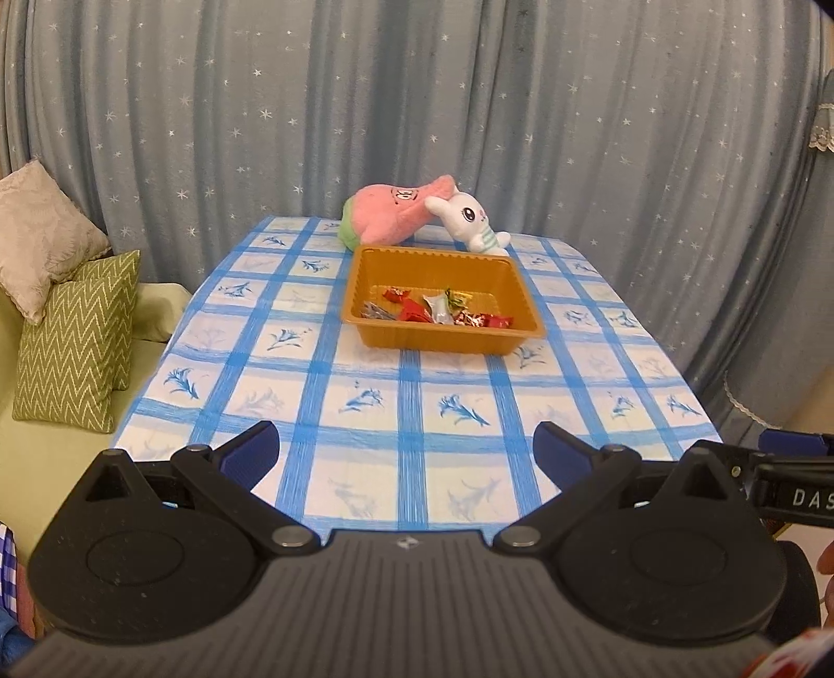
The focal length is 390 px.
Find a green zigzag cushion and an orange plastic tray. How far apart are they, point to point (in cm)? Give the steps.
Green zigzag cushion: at (125, 264), depth ≈ 82.2 cm
Orange plastic tray: at (493, 281), depth ≈ 65.5 cm
Gap across the image ≈ 89.6 cm
Depth gap = 82.2 - 65.5 = 16.7 cm
Straight-line distance = √(gap across the image² + depth gap²) = √(89.6² + 16.7²) = 91.1 cm
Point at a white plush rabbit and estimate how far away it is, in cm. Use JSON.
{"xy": [462, 213], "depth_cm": 69.3}
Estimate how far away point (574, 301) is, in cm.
69.3
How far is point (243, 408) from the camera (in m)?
0.418
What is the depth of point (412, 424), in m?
0.429
